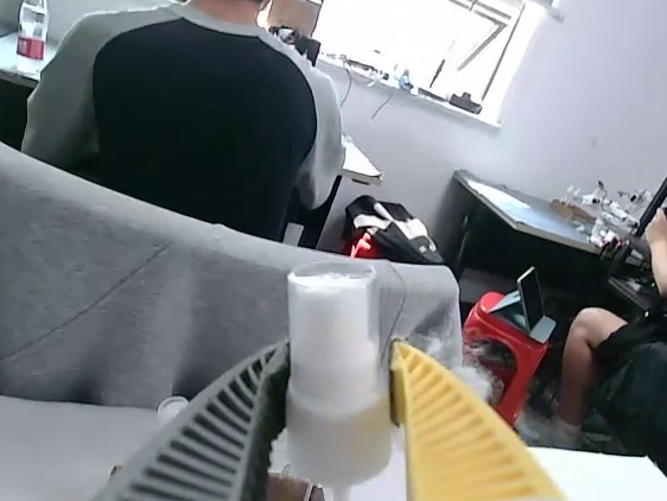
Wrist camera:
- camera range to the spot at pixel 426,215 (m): 2.45
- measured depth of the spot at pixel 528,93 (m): 2.33
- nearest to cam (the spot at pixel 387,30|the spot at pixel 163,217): spot at pixel 163,217
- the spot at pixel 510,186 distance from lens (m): 2.47
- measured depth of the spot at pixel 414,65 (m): 2.25
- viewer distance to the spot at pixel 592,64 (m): 2.31
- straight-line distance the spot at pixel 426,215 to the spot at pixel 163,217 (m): 2.05
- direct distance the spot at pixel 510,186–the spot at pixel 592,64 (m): 0.62
